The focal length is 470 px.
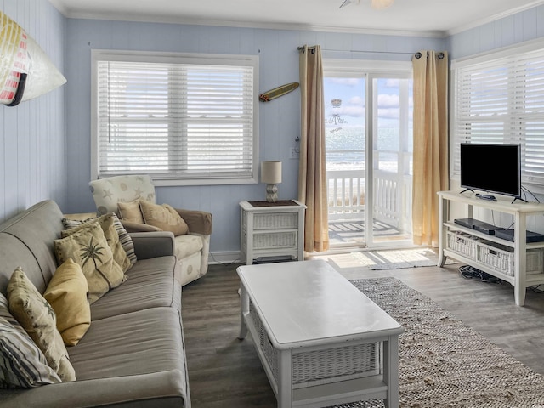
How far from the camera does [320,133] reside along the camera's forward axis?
507 centimetres

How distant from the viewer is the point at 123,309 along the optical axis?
95.7 inches

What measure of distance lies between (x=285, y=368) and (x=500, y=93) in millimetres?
3913

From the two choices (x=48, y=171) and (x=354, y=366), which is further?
(x=48, y=171)

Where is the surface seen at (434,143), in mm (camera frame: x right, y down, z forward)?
(1856, -693, 5340)

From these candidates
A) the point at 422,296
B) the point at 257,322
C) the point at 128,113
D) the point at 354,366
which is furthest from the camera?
the point at 128,113

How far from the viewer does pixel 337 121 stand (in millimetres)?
5320

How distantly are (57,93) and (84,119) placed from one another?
46 cm

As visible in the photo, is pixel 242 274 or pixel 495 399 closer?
pixel 495 399

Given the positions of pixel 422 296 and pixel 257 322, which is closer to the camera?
pixel 257 322

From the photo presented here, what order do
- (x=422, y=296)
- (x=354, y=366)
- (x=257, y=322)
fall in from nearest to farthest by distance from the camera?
(x=354, y=366), (x=257, y=322), (x=422, y=296)

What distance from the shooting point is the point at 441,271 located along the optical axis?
183 inches

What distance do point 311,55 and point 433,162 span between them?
1848 mm

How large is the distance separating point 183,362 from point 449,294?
9.15ft

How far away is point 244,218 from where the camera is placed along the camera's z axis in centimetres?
489

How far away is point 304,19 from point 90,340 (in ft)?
12.7

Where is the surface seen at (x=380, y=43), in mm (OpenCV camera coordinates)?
(1228, -1815, 5305)

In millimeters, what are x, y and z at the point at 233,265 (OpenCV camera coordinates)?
(-410, 653, 4965)

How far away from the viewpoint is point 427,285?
423 cm

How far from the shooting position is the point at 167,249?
11.4 feet

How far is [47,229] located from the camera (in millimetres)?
2701

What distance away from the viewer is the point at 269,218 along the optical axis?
477 cm

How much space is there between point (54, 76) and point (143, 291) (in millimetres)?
1697
